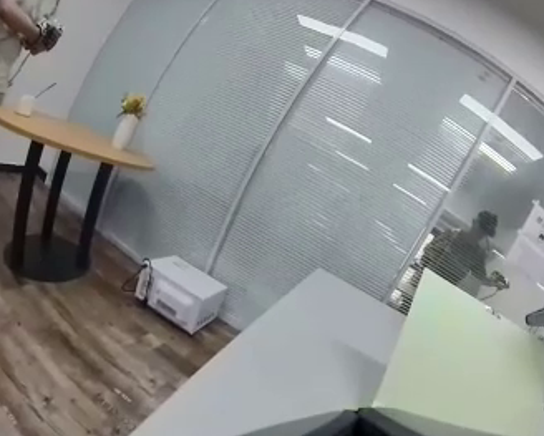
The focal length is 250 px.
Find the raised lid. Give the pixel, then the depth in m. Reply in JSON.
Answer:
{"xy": [465, 367], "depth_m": 0.235}

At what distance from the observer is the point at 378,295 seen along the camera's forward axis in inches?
51.32

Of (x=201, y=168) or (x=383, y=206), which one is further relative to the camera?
(x=201, y=168)

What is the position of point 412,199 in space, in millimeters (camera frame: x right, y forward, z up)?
(771, 1288, 136)

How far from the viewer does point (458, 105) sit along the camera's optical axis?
4.055 feet

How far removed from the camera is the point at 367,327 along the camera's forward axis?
19.69 inches

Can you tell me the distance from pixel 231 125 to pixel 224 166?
0.870 feet

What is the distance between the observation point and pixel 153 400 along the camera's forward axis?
81.7 cm

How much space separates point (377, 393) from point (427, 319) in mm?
135

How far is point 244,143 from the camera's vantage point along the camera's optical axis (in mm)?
1615

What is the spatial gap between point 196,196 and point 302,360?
1546 millimetres

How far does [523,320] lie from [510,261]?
17.53 inches

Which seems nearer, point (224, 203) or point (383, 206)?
point (383, 206)

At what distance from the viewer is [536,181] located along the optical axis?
1041 mm

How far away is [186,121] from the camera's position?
1760 millimetres

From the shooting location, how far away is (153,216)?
1811mm

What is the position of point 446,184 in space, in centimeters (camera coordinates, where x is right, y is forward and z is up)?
(96.6, 122.9, 24.2)

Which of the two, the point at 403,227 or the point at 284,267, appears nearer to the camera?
the point at 403,227
